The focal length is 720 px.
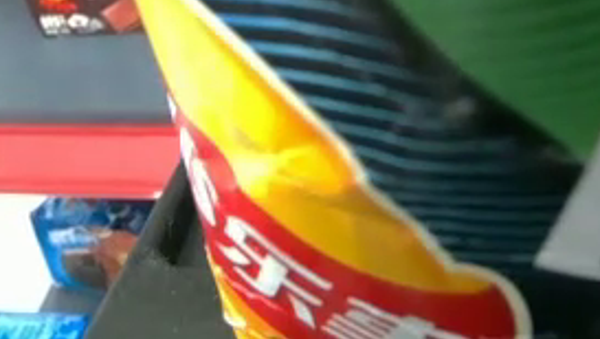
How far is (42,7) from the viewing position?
433mm

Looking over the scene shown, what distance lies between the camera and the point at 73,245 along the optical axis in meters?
0.724

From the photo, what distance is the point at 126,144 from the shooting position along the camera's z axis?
0.385 meters

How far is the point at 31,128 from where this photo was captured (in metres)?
0.391

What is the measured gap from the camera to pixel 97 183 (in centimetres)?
39.9

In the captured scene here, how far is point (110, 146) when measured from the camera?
0.387 m

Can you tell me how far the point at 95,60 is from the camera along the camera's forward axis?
42.4 cm
